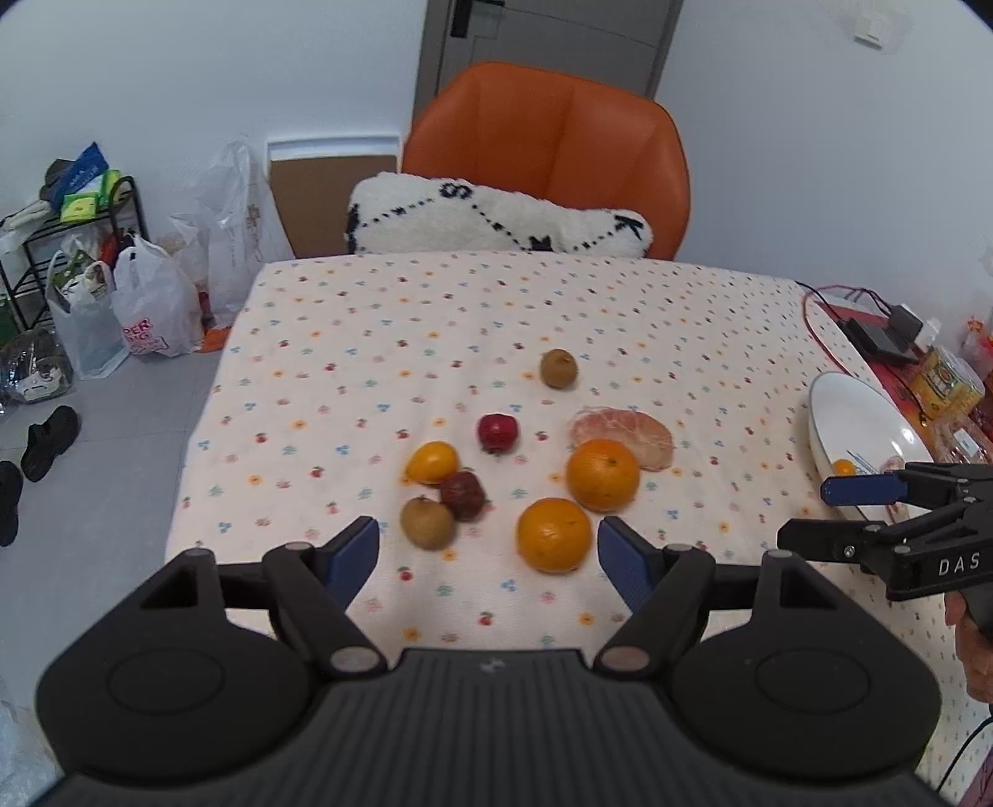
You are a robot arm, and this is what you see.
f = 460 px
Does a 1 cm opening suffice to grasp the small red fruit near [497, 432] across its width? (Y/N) N
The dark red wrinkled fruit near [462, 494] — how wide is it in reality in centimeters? approx. 2.1 cm
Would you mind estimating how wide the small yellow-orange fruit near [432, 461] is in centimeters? approx. 2.9 cm
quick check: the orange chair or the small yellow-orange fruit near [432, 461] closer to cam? the small yellow-orange fruit
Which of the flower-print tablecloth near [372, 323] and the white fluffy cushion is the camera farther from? the white fluffy cushion
